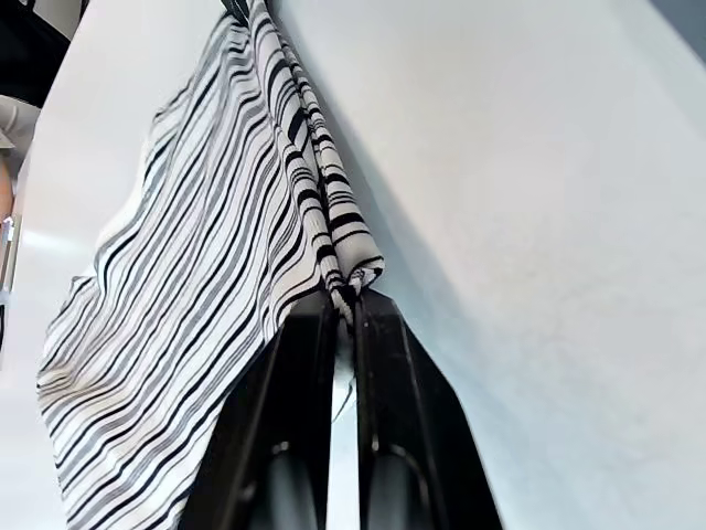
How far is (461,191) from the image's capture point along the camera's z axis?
4.20 inches

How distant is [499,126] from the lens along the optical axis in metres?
0.104

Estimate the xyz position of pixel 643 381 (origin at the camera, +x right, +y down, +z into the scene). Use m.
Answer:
(0.067, 0.023, 0.077)

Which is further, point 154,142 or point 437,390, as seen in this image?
point 154,142

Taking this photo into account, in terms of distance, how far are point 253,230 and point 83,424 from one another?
0.187 meters

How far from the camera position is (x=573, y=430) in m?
0.083

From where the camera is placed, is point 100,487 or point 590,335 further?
point 100,487

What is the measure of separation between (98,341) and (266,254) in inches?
7.53

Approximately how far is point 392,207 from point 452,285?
0.036 m

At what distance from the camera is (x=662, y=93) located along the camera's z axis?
0.270 ft

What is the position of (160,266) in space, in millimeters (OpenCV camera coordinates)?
(-123, -11, 212)

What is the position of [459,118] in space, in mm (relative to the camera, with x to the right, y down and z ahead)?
(35, -55, 112)

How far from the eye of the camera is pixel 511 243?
9.7 centimetres

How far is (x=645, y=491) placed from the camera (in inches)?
2.90

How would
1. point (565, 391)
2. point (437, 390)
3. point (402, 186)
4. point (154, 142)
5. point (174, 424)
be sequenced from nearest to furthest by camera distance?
point (437, 390) < point (565, 391) < point (402, 186) < point (174, 424) < point (154, 142)

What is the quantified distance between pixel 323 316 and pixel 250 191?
108mm

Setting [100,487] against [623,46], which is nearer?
[623,46]

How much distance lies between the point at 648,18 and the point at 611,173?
1.73 inches

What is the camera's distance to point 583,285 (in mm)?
86

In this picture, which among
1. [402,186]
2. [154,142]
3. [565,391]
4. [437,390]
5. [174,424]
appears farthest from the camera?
[154,142]

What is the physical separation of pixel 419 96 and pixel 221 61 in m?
0.141

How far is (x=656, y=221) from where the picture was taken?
0.080 metres

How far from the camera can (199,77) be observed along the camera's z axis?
21.6cm
